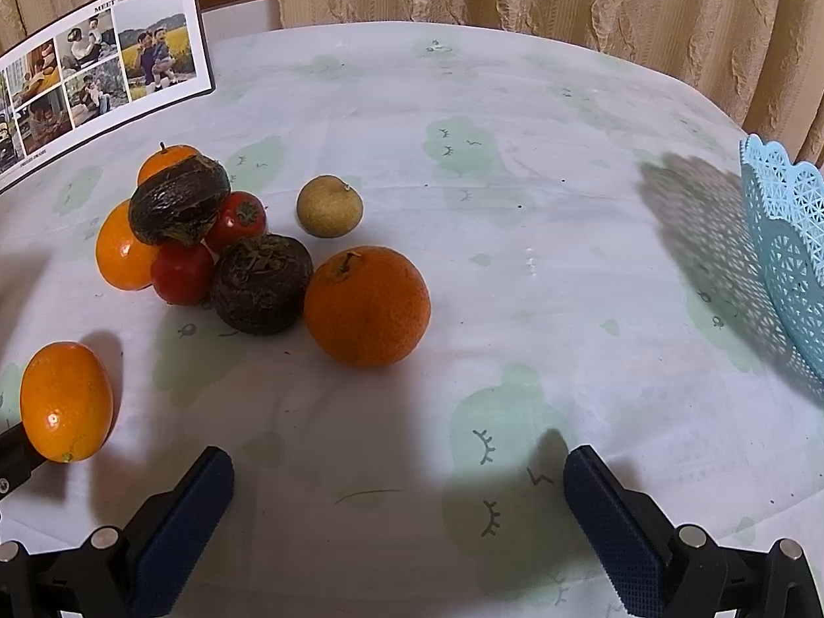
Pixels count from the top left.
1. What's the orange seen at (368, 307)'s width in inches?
Roughly 1.5 in
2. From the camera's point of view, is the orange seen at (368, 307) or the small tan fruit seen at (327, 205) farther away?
The small tan fruit
